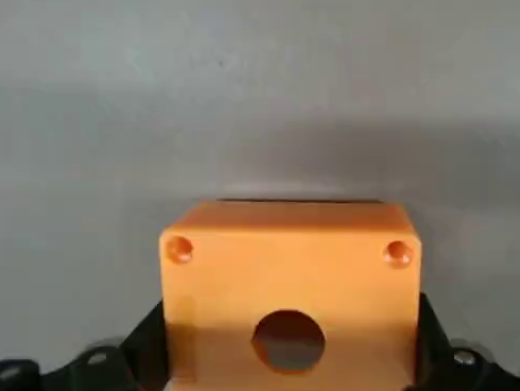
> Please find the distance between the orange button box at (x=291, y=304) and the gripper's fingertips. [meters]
About 0.038 meters straight-line.
